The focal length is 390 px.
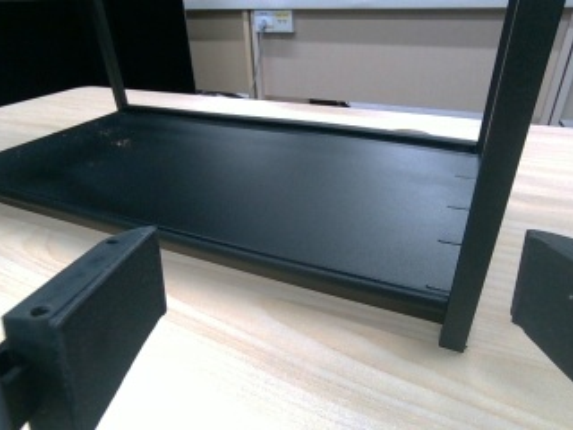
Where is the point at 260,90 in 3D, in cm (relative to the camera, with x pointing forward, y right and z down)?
(172.9, -11.3, -55.0)

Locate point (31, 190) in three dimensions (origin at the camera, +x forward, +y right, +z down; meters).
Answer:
(0.275, -0.177, -0.017)

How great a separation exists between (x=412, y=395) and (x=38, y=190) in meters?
0.27

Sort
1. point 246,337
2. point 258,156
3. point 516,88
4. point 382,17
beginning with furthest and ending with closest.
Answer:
point 382,17
point 258,156
point 246,337
point 516,88

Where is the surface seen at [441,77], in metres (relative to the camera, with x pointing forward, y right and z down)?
(1.371, 0.554, -0.489)

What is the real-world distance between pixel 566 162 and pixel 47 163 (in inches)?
17.29

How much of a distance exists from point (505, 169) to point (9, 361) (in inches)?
5.29

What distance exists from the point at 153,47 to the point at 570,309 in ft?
5.12

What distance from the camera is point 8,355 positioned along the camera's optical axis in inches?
2.44

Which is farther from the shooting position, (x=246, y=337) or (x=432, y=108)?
(x=432, y=108)

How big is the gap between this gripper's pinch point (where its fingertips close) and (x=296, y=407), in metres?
0.07

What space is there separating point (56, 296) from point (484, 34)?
1.50 metres

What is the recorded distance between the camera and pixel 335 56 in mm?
1517

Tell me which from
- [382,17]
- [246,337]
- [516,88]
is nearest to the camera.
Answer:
[516,88]

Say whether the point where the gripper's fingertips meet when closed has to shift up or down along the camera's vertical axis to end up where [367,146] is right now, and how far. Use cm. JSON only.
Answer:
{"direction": "up", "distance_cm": 6.7}

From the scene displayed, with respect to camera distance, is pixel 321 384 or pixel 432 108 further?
pixel 432 108

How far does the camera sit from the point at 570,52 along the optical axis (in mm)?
1174

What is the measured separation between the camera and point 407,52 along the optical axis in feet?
4.55

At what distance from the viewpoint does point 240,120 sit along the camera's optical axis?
38.1cm

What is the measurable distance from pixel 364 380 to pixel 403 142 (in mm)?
234

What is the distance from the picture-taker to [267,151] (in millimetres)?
321

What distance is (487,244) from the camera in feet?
0.44

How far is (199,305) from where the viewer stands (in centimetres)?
19.5

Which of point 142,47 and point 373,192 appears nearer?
point 373,192

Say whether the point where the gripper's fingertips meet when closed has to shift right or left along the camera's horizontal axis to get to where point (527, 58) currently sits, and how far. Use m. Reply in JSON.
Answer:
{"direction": "right", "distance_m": 0.056}

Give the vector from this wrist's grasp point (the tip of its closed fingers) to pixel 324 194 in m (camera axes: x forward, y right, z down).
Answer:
(0.145, 0.013, -0.022)

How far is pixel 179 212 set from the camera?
0.24 meters
